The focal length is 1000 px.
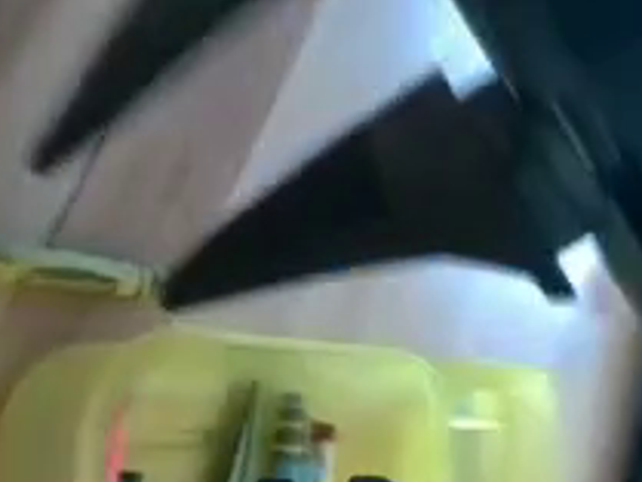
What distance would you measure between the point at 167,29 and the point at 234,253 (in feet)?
0.15

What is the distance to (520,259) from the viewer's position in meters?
0.19

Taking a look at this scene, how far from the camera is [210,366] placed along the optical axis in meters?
0.25

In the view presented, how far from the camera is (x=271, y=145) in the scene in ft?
0.94

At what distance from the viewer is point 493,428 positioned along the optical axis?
397mm

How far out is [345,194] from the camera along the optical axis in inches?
7.61

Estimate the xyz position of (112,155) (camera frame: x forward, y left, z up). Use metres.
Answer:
(0.233, 0.049, 0.020)

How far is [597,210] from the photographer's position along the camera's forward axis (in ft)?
0.58

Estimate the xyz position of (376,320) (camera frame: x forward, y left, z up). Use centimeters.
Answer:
(32.8, -1.7, -2.7)

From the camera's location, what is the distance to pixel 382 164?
0.20m

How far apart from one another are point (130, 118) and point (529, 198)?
10.4cm

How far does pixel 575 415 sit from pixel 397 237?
0.31 m

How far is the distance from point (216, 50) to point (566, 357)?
263 mm

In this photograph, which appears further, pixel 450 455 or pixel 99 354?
pixel 450 455

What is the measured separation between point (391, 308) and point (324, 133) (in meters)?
0.07

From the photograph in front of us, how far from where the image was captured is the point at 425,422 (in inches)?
13.13

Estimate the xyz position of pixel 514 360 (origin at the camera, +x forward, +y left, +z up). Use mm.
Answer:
(417, -79, -50)

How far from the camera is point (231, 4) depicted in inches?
6.52

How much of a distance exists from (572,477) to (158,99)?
1.000 feet
